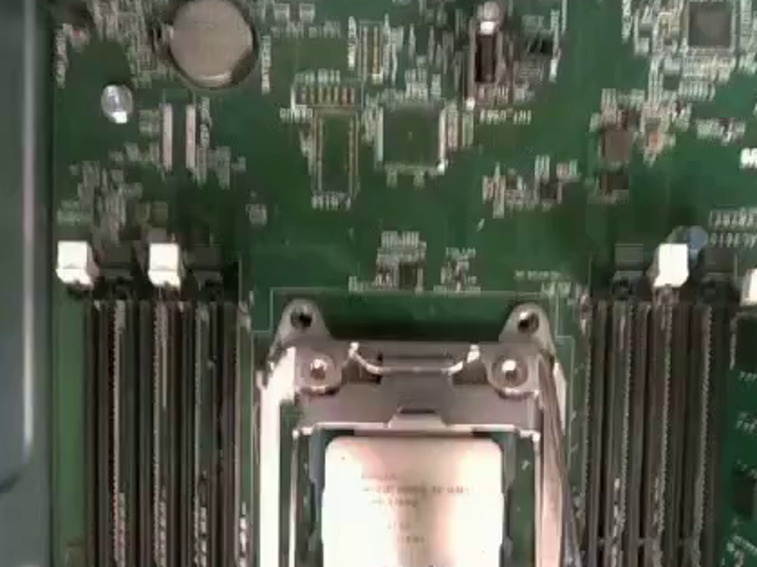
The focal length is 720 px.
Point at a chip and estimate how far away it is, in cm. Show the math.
Position in the image: (709, 20)
Endpoints: (687, 25), (732, 25)
Apparent span = 732 - 687 = 45 px
Physical span ≈ 1.3 cm
Depth = focal length × physical span / apparent span = 720 × 1.3 / 45 = 20.8 cm
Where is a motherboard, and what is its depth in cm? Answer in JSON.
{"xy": [532, 269], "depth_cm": 20.0}
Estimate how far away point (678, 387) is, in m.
0.20
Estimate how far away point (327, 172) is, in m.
0.20
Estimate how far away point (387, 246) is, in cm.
19.9
